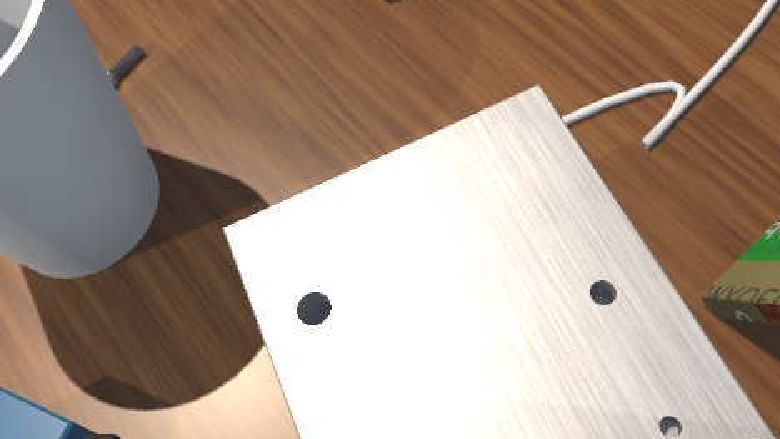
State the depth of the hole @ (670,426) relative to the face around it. 0.4 cm
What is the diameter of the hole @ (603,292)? 0.6 cm
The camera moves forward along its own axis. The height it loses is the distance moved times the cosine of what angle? 26°
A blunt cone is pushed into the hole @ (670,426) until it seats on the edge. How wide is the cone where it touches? 0.4 cm
